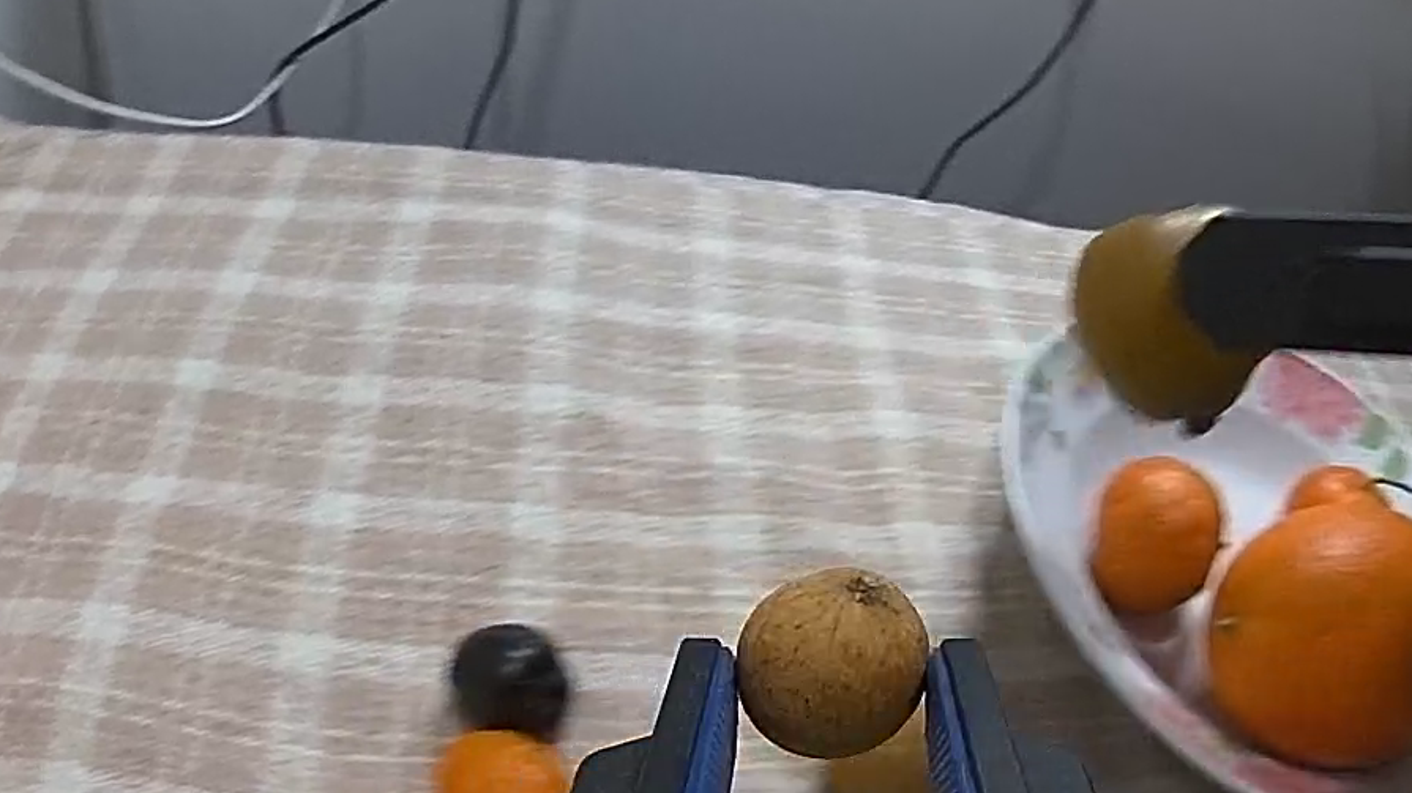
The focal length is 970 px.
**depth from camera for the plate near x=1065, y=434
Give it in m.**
Around 0.259 m.

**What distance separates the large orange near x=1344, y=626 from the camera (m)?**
Around 0.187 m.

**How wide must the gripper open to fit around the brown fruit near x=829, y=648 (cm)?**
Around 2.3 cm.

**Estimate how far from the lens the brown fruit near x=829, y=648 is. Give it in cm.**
Around 11.4 cm.

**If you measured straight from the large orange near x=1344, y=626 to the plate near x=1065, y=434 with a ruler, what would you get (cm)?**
Around 9.6 cm.

